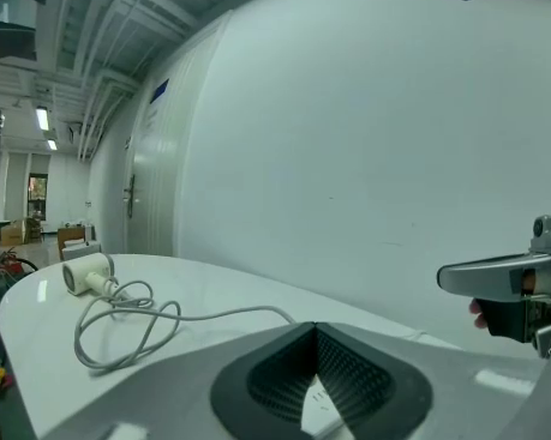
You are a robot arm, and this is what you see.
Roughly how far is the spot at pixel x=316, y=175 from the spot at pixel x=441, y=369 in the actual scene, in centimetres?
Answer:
44.4 cm
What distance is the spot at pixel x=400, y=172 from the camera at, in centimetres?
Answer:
33.0 cm
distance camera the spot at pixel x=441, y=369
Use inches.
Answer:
1.3 in
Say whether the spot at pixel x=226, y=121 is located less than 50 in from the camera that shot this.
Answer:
yes
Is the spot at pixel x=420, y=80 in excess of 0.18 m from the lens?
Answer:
yes
